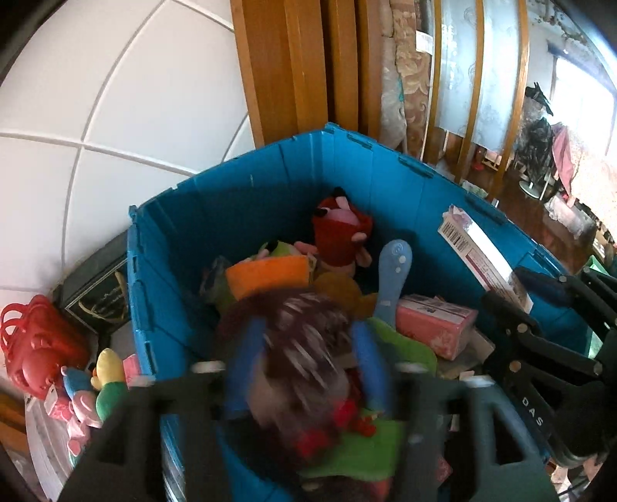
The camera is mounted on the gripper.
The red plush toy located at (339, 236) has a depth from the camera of 40.4 cm.
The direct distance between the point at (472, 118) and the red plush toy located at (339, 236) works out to 99.0 cm.
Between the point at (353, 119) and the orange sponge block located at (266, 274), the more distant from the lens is the point at (353, 119).
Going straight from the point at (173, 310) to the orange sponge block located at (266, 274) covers 13.8 cm.
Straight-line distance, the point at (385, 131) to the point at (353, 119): 19.0 cm.
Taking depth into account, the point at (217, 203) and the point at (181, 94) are 34.5 cm apart.
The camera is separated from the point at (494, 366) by 27.6 cm.
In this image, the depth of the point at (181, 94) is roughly 41.7 cm.
